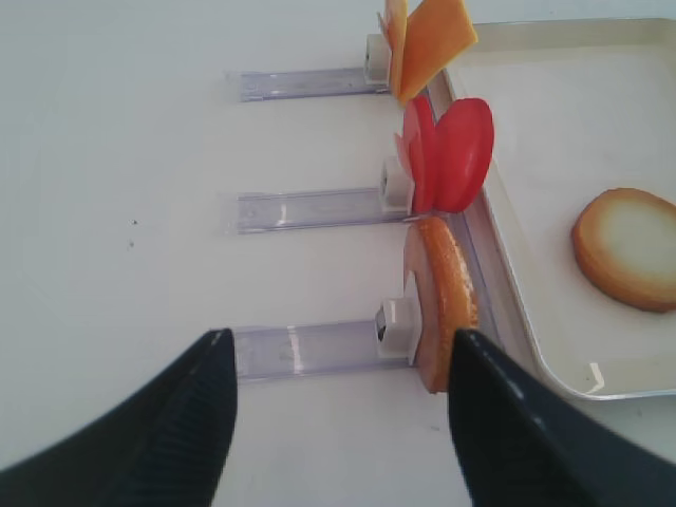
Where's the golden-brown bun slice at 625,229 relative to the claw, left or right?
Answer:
Right, I think.
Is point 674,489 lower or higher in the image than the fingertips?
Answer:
In the image, point 674,489 appears lower than the fingertips.
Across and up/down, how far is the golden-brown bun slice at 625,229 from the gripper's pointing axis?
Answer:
Shift 0.205m right and 0.065m down.
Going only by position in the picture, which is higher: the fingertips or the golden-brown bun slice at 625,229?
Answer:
The golden-brown bun slice at 625,229 is higher in the picture.
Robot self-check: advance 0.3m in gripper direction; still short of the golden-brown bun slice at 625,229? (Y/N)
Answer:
N.
